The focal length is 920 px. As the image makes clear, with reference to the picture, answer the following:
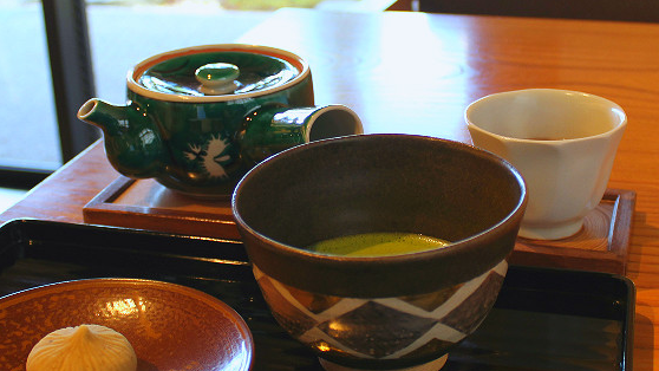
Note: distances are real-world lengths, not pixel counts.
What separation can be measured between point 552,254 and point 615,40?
0.54m

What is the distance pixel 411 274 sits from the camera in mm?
396

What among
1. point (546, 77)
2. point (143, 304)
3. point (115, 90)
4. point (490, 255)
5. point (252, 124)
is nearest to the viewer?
point (490, 255)

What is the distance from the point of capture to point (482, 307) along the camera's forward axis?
0.43 metres

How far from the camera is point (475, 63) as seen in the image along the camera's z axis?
0.97m

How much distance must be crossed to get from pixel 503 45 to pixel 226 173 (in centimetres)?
51

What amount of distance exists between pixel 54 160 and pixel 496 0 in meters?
1.26

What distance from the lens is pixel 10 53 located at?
2201 mm

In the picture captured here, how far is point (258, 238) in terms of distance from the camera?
1.37 feet

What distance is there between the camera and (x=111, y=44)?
2.17 m

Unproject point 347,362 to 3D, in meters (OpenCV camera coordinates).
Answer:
(0.01, 0.08, 0.43)

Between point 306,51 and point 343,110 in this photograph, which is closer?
point 343,110

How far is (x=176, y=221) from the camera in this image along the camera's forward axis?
2.04ft

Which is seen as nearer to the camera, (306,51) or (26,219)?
(26,219)

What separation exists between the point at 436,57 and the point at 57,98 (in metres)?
1.31

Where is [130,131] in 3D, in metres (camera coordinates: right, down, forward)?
(-0.13, -0.04, 0.61)

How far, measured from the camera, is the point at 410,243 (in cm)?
51

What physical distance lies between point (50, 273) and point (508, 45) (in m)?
0.63

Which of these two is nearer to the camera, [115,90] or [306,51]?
[306,51]

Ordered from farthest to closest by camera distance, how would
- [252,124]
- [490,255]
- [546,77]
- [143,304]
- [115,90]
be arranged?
1. [115,90]
2. [546,77]
3. [252,124]
4. [143,304]
5. [490,255]

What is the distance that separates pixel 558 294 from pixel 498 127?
0.49 feet

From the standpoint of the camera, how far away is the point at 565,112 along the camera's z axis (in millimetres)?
630

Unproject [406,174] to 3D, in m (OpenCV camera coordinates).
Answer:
(0.04, -0.01, 0.51)
